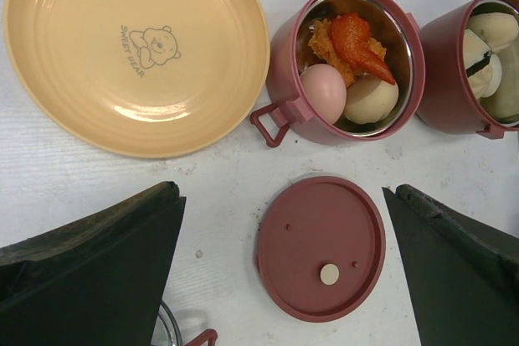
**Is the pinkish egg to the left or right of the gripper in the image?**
right

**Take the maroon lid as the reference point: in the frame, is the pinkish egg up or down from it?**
up

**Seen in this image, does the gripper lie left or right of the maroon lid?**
left

